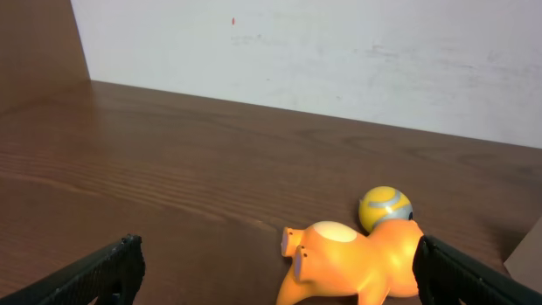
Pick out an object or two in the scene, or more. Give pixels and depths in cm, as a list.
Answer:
- white wall (343, 54): 53.3 cm

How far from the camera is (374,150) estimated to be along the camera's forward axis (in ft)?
1.645

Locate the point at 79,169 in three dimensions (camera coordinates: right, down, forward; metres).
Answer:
(-0.262, 0.024, 0.388)

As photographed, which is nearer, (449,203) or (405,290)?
(405,290)

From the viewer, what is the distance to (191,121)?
53.3 cm

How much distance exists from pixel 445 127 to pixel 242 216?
18.62 inches

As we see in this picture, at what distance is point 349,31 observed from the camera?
510 mm

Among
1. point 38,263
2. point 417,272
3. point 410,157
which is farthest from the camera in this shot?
point 410,157

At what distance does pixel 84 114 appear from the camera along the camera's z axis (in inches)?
20.63

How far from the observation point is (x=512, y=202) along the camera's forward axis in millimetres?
408

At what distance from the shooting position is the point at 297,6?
0.504 metres

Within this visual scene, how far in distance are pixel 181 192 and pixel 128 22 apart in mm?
414

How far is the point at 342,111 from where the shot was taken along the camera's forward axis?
59.2cm

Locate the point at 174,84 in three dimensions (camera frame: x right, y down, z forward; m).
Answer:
(-0.213, -0.150, 0.627)

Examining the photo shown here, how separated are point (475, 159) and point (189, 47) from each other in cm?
58.8

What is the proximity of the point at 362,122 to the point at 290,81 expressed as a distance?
17.3 cm

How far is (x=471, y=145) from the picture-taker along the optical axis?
21.77 inches

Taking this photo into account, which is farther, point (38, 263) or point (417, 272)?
point (38, 263)
